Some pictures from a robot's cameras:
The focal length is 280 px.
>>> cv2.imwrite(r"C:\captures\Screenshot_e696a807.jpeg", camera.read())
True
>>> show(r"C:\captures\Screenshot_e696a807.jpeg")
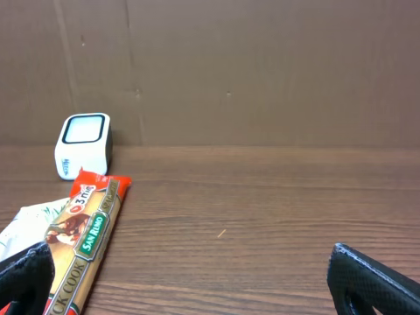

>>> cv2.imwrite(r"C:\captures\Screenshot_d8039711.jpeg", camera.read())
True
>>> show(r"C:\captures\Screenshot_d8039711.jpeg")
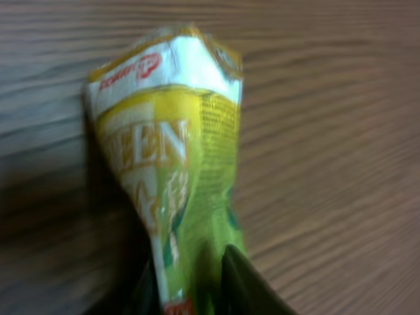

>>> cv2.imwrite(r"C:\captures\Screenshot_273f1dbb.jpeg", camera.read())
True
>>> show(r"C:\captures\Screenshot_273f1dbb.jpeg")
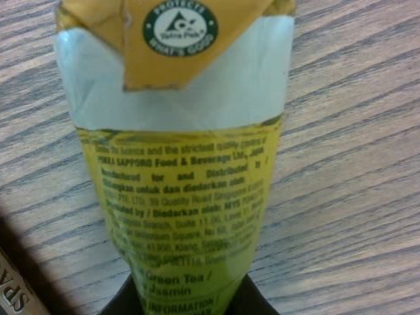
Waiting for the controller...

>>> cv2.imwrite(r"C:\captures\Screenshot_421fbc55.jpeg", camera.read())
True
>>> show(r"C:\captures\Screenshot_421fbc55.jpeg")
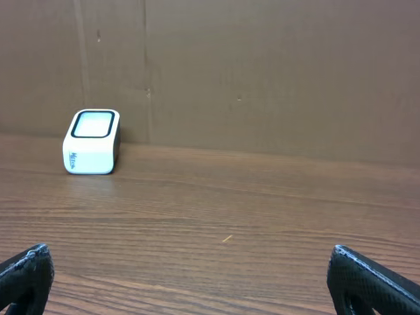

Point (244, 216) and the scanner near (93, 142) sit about 29.0 cm from each other.
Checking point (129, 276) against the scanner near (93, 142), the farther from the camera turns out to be the scanner near (93, 142).
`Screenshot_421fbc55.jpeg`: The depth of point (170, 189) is 48.3 cm.
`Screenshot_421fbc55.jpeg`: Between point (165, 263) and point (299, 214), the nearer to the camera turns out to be point (165, 263).
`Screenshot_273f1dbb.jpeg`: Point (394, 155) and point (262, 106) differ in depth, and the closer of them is point (262, 106).
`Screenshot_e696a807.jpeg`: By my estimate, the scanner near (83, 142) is 49.7 cm from the camera.
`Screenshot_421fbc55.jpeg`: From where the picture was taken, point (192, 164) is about 57.1 cm away.
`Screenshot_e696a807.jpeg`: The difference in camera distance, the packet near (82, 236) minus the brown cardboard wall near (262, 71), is -26.7 cm.
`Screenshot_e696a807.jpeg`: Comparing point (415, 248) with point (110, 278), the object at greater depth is point (415, 248).
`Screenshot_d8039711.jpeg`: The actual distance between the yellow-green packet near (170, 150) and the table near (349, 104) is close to 19.0 cm.
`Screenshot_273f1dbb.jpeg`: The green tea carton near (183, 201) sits 6.5 cm from the camera.
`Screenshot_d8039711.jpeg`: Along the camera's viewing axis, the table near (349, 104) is 22.4 cm out.
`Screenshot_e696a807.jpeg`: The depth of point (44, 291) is 8.7 cm.
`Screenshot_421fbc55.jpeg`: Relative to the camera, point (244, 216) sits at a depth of 42.8 cm.
